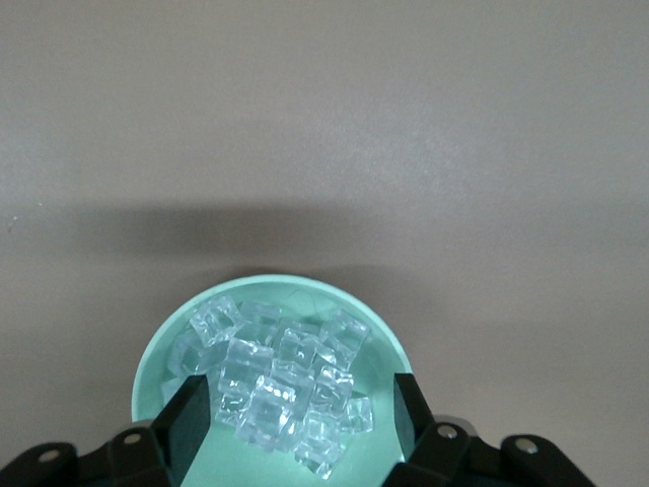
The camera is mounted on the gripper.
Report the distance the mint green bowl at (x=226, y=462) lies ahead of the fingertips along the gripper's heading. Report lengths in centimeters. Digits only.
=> 4.3
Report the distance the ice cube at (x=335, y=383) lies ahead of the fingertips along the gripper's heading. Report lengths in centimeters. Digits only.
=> 4.9
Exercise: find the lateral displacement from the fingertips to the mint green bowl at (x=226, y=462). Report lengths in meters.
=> 0.044 left
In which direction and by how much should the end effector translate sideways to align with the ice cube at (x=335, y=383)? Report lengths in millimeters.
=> 16 right
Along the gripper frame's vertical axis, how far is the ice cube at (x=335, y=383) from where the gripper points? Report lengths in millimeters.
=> 22 down
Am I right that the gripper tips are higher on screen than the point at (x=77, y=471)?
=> yes
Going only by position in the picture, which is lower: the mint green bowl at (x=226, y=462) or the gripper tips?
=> the mint green bowl at (x=226, y=462)
